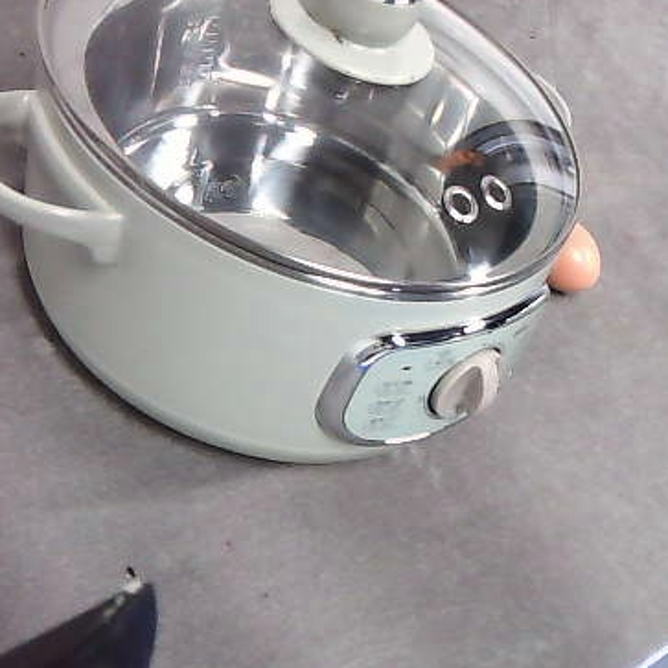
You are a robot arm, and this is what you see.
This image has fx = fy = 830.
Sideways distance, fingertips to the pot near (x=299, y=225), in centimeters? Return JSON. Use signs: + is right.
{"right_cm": -8.4}
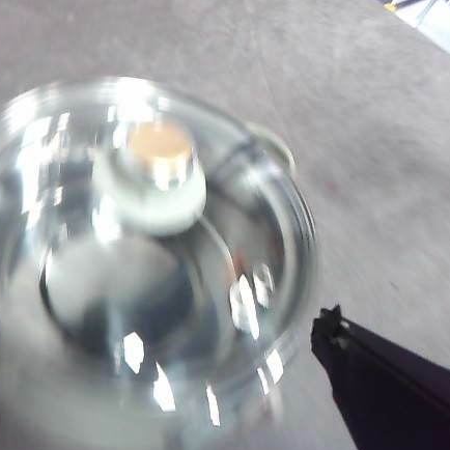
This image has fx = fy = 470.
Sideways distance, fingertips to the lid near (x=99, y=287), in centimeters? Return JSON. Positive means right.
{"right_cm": -5.0}
